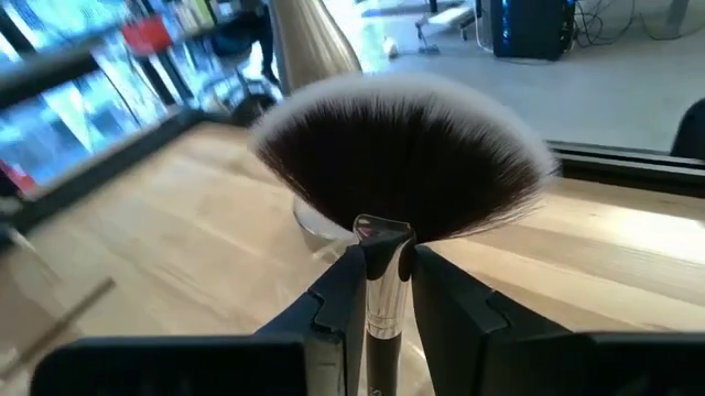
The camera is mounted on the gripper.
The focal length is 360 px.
(1) Would you say the small slim brush at pixel (x=408, y=157) is less than 7 cm from the gripper's fingertips? Format: JSON
Solution: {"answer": true}
(2) From fingertips to the silver ferrule at pixel (x=386, y=235), what's the distance in centimetres? Round it. Format: JSON
Solution: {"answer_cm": 1}
